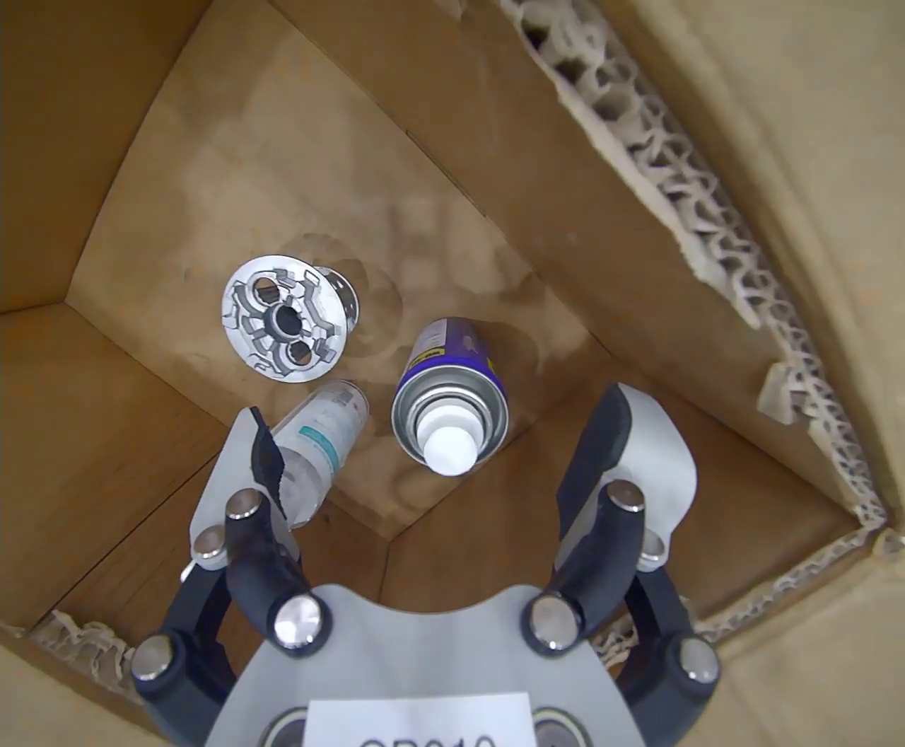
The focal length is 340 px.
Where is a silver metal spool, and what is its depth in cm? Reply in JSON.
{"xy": [286, 320], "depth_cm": 16.3}
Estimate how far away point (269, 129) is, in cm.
17.3
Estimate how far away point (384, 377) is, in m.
0.222
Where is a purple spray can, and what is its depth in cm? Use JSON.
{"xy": [452, 387], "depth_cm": 11.2}
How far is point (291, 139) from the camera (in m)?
0.174
